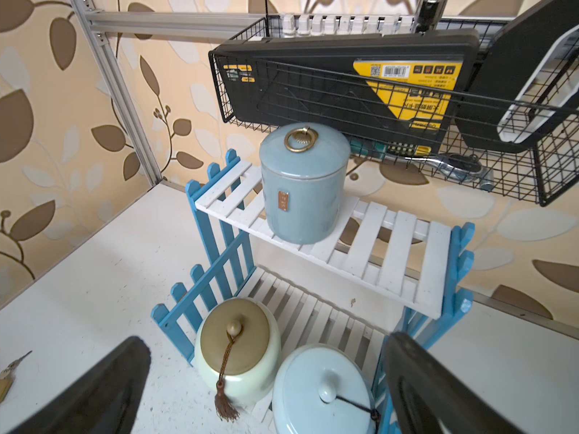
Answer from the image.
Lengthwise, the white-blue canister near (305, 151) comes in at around 11 cm.
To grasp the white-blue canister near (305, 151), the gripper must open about 7 cm.
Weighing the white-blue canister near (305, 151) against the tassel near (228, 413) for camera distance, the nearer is the white-blue canister.
